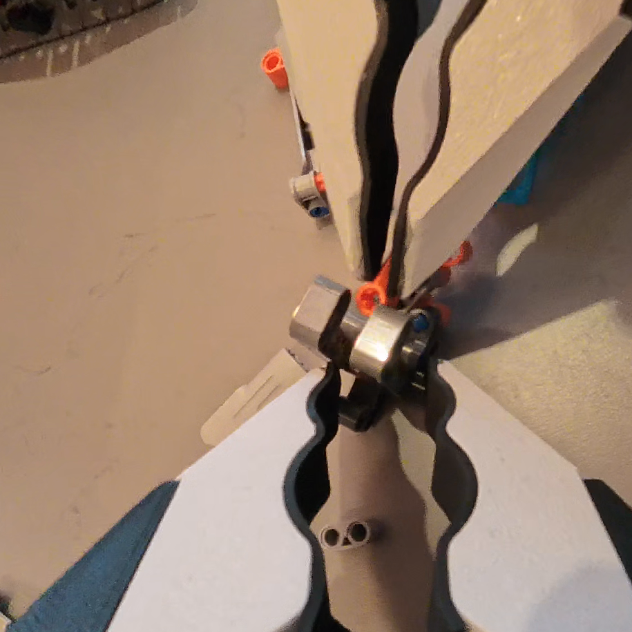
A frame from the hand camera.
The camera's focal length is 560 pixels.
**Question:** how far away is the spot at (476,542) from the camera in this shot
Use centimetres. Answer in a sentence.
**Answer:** It's 7.4 cm away.

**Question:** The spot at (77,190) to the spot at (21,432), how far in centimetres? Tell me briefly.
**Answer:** Close to 9.4 cm.

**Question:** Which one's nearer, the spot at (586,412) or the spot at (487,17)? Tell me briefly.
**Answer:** Going with the spot at (487,17).

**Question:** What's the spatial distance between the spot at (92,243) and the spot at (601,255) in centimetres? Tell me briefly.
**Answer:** Best guess: 17.8 cm.

